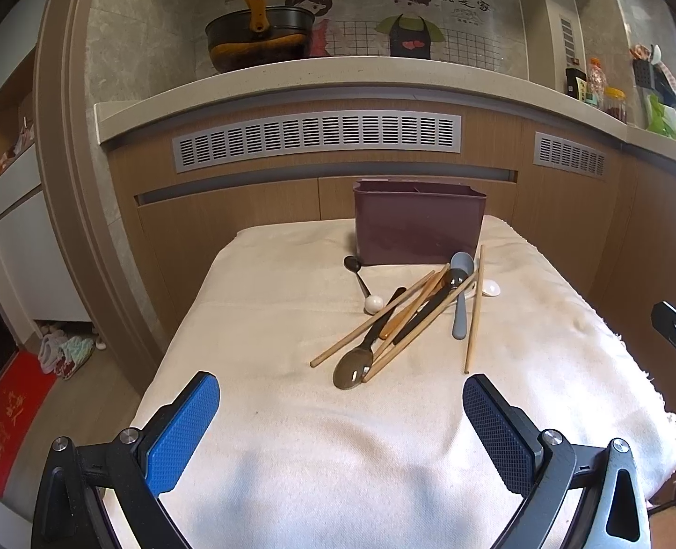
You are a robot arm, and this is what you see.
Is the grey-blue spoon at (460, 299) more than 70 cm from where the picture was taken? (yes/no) no
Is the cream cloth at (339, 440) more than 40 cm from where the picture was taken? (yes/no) no
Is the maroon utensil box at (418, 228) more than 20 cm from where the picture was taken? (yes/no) yes
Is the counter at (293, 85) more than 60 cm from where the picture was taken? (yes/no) no
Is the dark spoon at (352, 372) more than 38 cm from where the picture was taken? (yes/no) no
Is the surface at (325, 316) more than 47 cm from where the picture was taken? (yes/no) no
